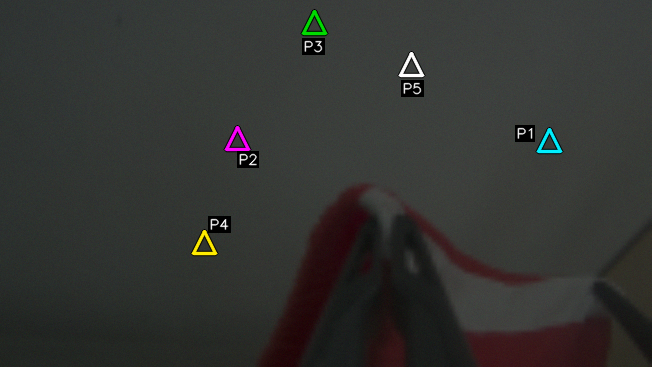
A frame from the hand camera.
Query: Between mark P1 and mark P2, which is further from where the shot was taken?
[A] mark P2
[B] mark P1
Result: B
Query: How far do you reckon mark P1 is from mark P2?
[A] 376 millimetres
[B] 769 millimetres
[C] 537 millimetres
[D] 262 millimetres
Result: C
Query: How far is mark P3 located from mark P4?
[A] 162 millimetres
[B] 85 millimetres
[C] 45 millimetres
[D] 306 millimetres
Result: D
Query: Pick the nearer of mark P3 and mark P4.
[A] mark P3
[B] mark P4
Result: A
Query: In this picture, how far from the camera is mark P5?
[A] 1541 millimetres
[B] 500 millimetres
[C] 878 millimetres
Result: B
